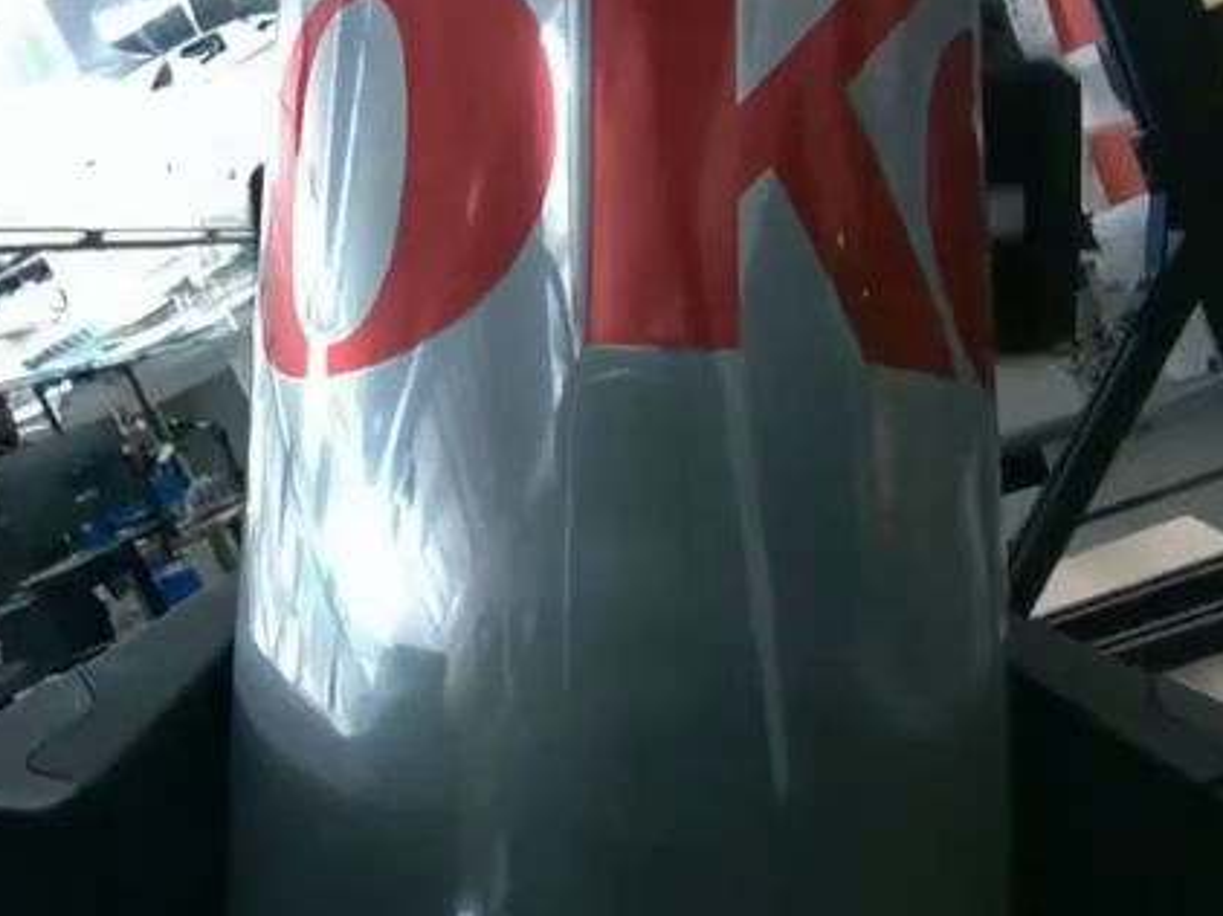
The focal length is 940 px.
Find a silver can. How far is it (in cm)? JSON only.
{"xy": [621, 679], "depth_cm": 6.4}
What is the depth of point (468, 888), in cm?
6.4
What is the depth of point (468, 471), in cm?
6.8
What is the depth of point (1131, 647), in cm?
55.8
